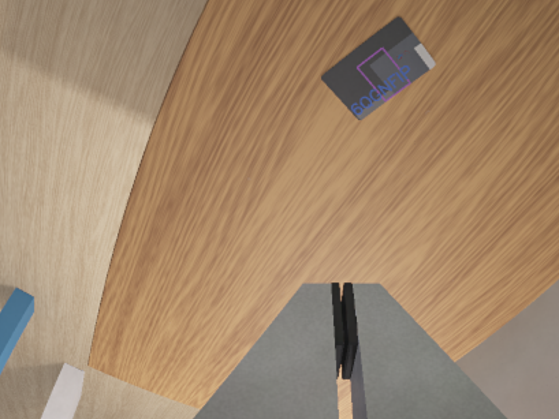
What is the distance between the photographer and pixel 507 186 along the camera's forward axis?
1.189ft

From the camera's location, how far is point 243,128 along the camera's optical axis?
356 millimetres

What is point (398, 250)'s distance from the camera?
424 mm

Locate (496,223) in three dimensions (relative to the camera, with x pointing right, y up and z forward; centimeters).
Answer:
(23.9, -1.4, 39.0)

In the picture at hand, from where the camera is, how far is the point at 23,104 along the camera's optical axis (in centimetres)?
101.0

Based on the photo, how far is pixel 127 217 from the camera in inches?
16.90

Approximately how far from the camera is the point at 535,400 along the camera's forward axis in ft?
1.618

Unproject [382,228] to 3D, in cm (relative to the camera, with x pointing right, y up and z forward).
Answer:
(10.8, -2.0, 40.8)

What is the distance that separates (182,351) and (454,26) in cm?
56.1

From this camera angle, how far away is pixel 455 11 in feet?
0.899

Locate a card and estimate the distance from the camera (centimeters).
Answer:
[379,68], 31.1 centimeters

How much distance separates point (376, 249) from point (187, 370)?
392mm

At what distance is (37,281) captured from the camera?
1.485m
